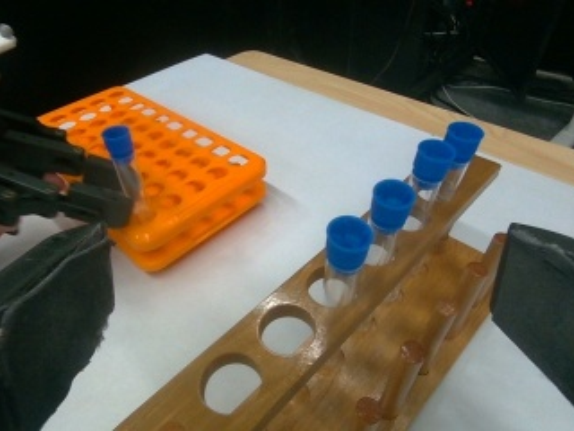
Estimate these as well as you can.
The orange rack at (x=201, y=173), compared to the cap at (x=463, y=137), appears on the left side in the image.
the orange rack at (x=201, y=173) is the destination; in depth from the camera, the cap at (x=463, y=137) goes farther
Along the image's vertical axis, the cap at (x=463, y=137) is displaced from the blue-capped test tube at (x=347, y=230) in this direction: up.
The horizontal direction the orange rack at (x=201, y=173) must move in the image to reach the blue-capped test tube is right.
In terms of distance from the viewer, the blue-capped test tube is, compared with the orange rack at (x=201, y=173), closer.
